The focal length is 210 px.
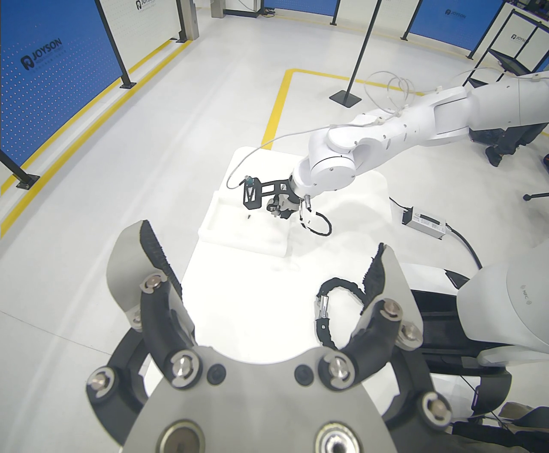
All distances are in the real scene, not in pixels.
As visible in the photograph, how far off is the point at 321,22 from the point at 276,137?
150.17 inches

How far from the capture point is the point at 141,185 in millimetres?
1491

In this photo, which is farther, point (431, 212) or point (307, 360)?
point (431, 212)

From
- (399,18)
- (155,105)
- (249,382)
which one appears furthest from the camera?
(399,18)

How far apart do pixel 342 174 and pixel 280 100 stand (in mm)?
2251

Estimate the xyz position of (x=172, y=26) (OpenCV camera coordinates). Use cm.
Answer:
(-125.0, -279.8, 262.1)

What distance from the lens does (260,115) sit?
201.2 centimetres

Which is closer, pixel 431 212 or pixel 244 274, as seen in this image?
pixel 244 274

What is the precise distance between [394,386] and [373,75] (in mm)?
3501

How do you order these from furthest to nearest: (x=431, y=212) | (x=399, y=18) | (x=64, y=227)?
(x=399, y=18) > (x=431, y=212) > (x=64, y=227)

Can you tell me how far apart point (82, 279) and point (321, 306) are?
133.0cm

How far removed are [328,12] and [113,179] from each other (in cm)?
485.7

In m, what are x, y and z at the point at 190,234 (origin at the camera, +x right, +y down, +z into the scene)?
(-0.461, 0.024, 1.307)

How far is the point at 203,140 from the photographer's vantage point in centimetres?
178.1

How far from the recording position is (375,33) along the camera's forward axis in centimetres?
359.9

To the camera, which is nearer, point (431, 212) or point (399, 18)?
point (431, 212)

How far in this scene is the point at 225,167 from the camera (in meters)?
1.625

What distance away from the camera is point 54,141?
5.597 ft

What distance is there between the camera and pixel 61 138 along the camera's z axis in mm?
1736

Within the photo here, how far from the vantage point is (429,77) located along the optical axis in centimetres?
275.2

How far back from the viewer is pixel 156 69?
2430mm

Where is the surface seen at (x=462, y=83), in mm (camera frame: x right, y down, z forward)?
(3006, -2222, 2788)

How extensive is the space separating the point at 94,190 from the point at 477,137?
3.633 meters
